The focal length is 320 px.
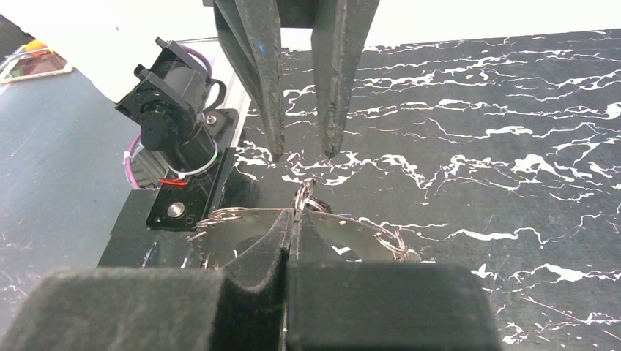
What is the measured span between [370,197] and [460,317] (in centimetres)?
32.7

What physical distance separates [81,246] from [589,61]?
2.303 feet

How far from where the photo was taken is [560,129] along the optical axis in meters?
0.374

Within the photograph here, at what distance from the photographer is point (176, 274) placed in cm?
3.3

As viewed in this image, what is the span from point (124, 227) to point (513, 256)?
0.419 meters

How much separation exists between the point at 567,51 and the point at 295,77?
399mm

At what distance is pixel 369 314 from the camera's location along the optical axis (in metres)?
0.031

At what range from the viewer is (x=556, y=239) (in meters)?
0.299

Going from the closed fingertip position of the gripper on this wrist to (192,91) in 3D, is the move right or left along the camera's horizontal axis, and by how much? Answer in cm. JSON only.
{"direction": "left", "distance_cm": 11.4}

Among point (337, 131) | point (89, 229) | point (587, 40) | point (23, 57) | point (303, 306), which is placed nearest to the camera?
point (303, 306)

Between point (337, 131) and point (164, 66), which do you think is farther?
point (164, 66)

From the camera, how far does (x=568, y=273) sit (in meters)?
0.280

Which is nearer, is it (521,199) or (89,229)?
(521,199)

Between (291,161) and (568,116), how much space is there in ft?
1.130

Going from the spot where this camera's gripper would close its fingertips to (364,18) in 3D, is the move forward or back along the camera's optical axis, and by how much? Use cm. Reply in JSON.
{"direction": "back", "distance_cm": 2.4}

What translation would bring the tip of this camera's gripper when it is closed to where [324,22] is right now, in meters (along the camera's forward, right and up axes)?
(-0.005, 0.014, 0.089)

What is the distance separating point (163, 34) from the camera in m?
0.622

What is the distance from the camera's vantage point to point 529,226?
31.0 centimetres

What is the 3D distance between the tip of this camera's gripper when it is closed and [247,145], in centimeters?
29.6

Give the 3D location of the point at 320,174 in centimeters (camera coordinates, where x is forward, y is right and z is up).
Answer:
(38.1, 1.1, 0.5)

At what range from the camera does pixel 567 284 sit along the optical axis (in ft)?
0.900

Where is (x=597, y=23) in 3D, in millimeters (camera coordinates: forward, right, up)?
(485, 441, 239)

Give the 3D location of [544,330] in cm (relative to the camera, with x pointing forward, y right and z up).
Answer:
(25.6, 19.1, -12.4)

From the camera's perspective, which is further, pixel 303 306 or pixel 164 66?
pixel 164 66

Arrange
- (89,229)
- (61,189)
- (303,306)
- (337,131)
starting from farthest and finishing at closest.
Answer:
1. (61,189)
2. (89,229)
3. (337,131)
4. (303,306)

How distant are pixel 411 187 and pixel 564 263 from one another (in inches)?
5.98

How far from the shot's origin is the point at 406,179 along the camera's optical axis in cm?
36.1
